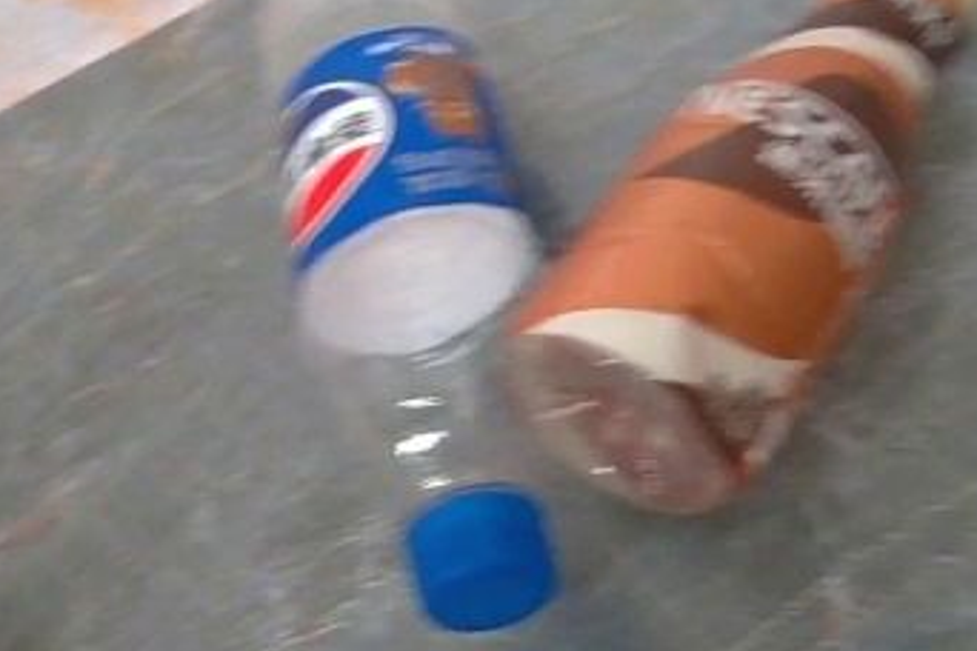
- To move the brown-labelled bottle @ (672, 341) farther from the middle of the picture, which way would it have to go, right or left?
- right
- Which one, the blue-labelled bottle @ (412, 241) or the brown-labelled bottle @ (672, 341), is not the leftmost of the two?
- the brown-labelled bottle
